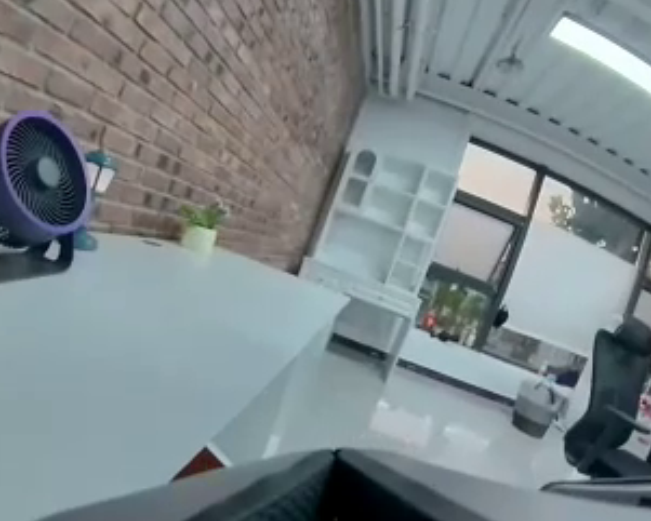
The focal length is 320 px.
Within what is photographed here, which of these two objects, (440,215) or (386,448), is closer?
(386,448)

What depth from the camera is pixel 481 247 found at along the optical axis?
3232 mm

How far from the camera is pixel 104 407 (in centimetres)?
19.0

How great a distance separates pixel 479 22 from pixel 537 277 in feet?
8.217

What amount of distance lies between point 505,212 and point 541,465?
7.879ft

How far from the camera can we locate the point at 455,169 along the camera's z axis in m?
2.977

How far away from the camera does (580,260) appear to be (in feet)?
10.093

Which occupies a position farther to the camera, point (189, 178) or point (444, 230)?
point (444, 230)

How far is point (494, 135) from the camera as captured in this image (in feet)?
9.956

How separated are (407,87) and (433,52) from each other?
0.425 metres

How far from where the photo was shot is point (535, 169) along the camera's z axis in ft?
10.205

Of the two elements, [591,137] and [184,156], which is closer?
[184,156]

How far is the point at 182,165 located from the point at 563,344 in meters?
3.935

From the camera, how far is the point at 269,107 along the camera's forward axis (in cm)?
138.6

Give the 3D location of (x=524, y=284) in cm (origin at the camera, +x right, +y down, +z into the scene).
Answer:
(211.2, 22.1, 316.4)

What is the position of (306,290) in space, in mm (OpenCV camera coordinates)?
(-60, 93, 1008)

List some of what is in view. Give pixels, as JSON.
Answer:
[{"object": "purple fan", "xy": [22, 195]}]

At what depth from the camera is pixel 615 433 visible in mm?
986
